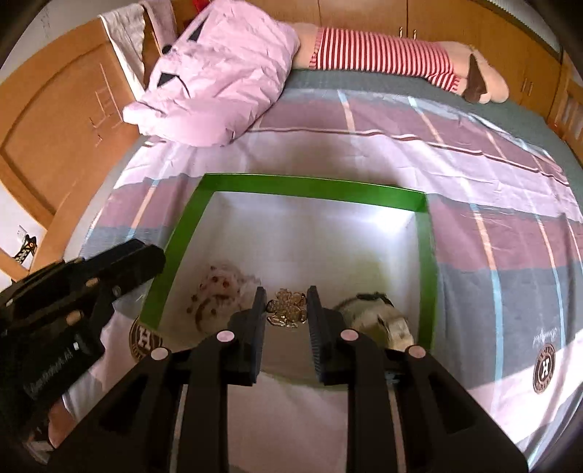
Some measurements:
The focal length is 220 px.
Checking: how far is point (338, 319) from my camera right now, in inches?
It's 3.7 in away.

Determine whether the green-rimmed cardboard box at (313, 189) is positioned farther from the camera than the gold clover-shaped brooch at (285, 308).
Yes.

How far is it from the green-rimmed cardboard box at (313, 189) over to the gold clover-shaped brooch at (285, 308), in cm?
It's about 16.3 cm.

